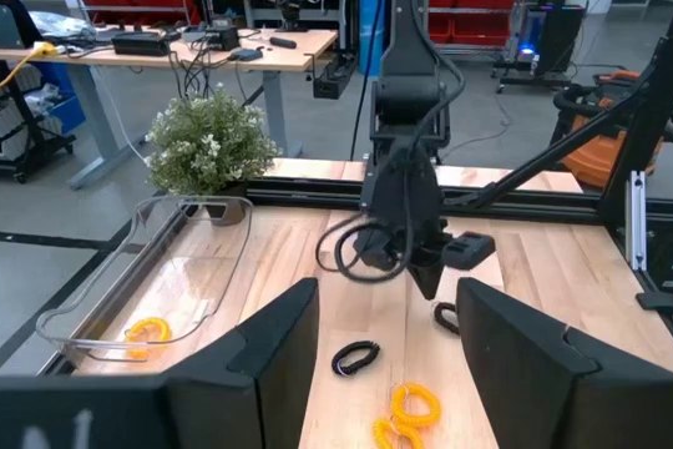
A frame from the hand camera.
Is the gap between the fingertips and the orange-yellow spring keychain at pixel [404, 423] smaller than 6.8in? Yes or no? No.
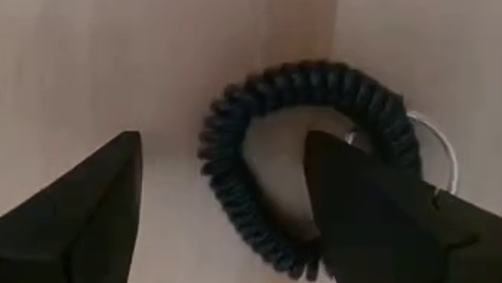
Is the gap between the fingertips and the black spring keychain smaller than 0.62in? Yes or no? No.
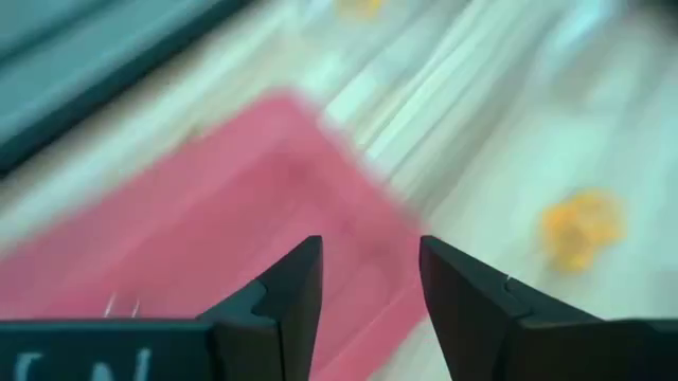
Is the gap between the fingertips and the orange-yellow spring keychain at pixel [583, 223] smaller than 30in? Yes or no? Yes.
